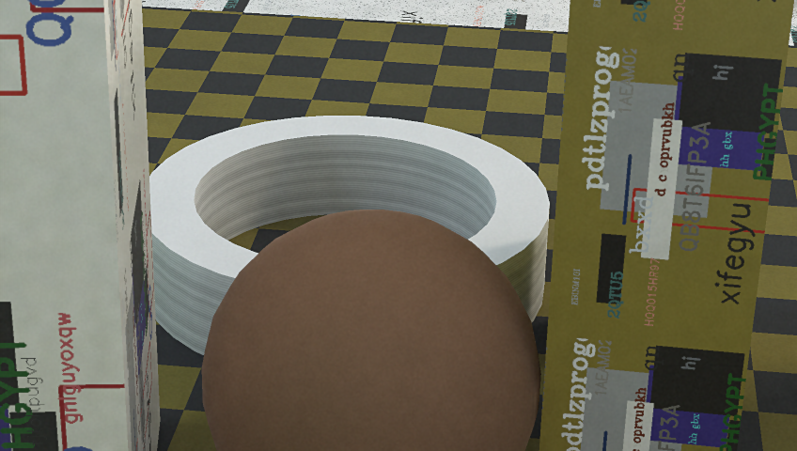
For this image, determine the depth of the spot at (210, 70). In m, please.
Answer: Around 0.587 m.
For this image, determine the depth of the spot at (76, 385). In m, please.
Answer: Around 0.310 m.
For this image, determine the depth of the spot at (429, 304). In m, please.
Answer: Around 0.326 m.
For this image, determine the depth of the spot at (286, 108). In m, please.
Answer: Around 0.560 m.
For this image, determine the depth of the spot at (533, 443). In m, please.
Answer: Around 0.394 m.
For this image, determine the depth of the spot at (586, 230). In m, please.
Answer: Around 0.325 m.
